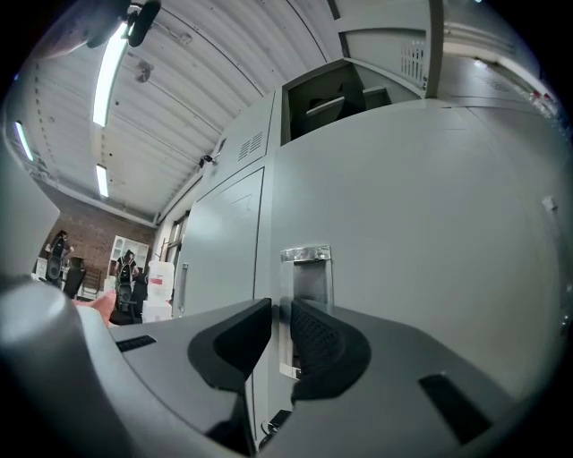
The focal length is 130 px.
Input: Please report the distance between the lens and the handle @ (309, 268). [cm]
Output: 11.9 centimeters
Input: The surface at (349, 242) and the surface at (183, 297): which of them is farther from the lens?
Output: The surface at (183, 297)
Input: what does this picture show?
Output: a fisheye view of a gripper with black fingertips in front of a big pale grey cabinet with a recessed metal handle, with a room visible off to the left.
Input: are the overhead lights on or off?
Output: the overhead lights are on.
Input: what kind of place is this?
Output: it's an indoor room with a ridged white ceiling and a brick wall at the far end.
